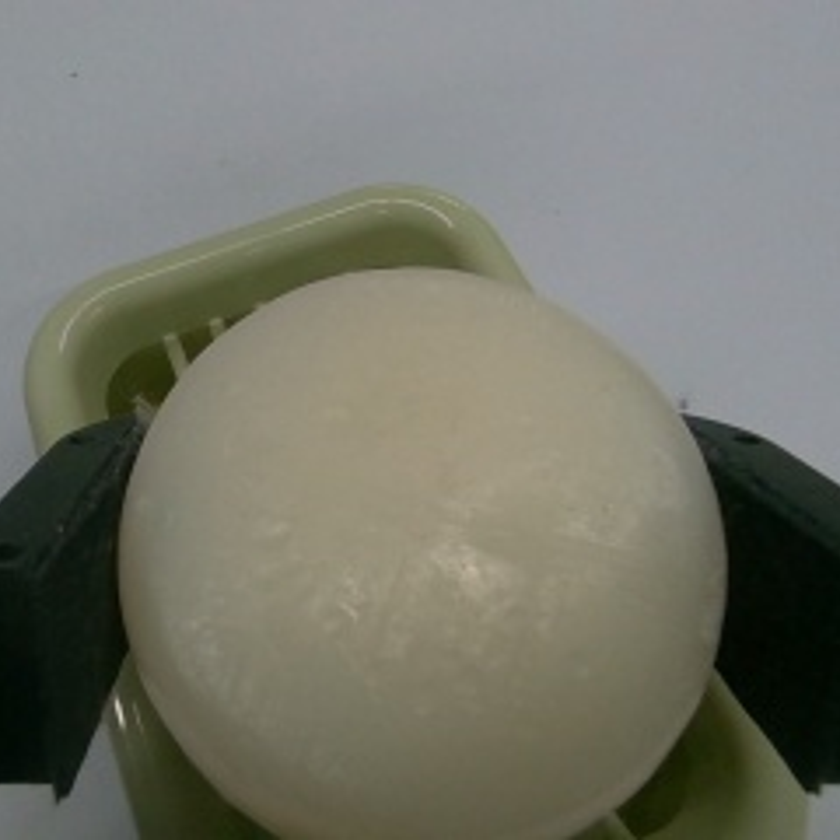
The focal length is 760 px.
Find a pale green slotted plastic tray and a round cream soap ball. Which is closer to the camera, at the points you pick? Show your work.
Pale green slotted plastic tray: pixel (117, 341), depth ≈ 13.1 cm
Round cream soap ball: pixel (421, 537), depth ≈ 7.0 cm
Compare the depths: 7.0 < 13.1
Closer: round cream soap ball
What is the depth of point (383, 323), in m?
0.082
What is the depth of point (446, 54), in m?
0.192
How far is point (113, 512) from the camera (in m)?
0.083
